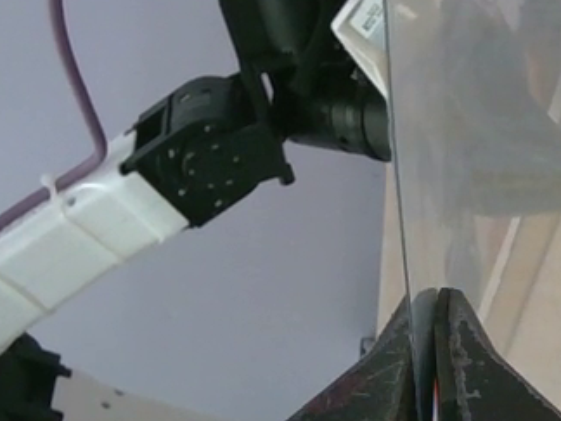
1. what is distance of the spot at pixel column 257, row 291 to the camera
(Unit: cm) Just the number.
94.6
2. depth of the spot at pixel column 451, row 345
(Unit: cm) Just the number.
10.8
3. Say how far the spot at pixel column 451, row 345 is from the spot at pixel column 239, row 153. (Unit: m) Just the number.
0.343
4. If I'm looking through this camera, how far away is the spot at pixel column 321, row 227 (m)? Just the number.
0.941
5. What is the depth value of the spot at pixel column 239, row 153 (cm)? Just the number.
44.4
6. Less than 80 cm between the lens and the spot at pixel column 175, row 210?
Yep
